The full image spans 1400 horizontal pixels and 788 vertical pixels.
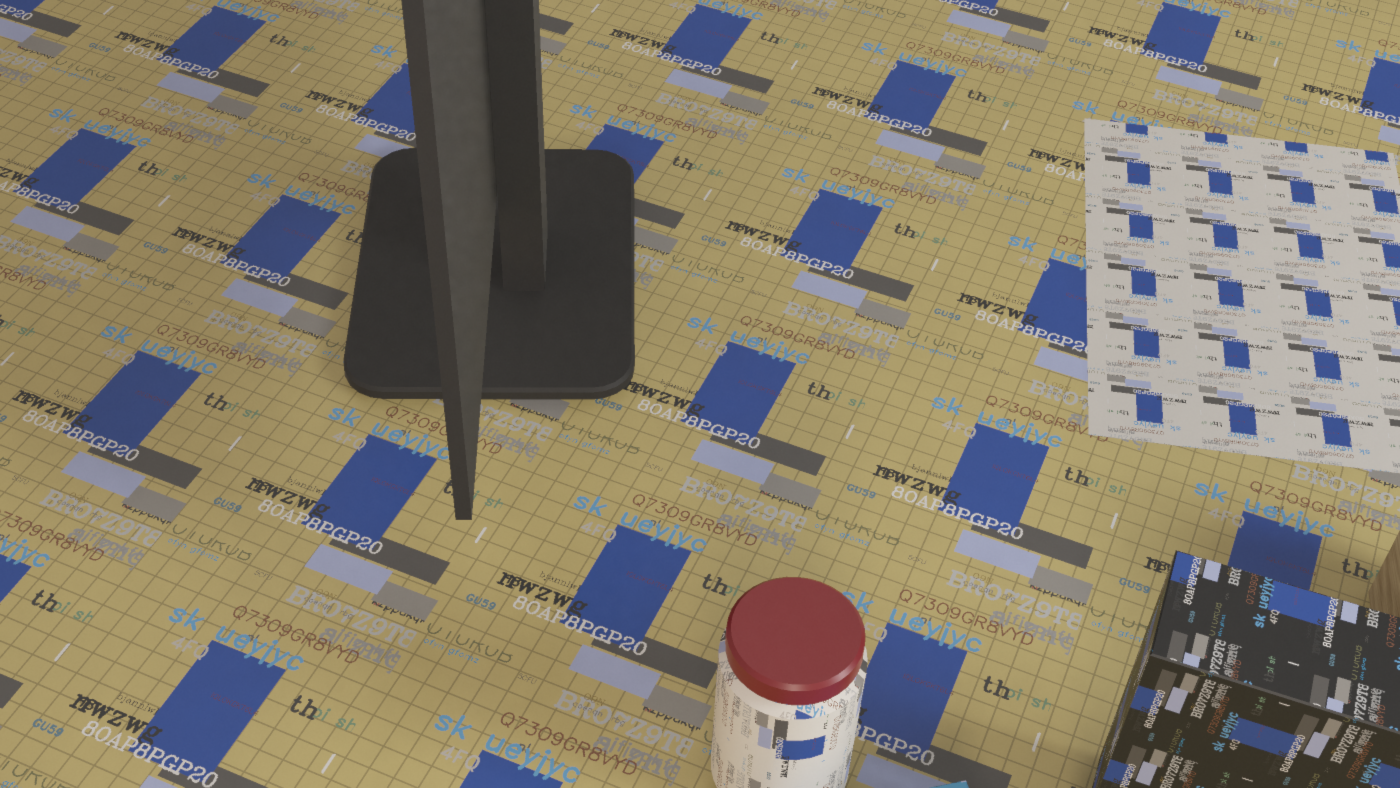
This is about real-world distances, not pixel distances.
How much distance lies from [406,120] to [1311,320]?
0.602 meters

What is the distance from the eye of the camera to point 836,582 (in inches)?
37.59

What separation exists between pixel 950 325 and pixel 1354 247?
281 mm

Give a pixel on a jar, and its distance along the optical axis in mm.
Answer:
(788, 687), 770 mm

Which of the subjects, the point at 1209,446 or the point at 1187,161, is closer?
the point at 1209,446

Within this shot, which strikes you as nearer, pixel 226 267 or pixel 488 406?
pixel 488 406

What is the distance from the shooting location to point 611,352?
105.2cm

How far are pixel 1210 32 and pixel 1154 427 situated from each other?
40.9cm

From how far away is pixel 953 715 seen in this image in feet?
2.953

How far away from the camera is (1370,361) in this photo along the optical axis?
1.083m

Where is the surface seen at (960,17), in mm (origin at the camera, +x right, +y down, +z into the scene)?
(191, -277, 1313)

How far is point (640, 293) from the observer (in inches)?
43.38

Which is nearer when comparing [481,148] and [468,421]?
[468,421]

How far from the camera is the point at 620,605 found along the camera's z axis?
37.00 inches

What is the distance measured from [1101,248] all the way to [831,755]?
0.463 metres

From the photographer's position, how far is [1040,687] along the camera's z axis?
91.3 centimetres

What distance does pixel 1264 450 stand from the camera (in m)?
1.030

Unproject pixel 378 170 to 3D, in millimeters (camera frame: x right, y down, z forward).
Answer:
(-208, -145, 1158)
